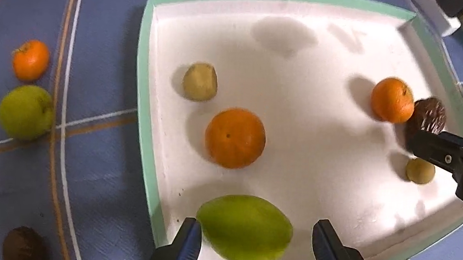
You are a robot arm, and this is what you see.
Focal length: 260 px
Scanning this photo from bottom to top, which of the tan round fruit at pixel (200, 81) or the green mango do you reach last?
the tan round fruit
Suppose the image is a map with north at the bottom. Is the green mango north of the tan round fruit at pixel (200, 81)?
yes
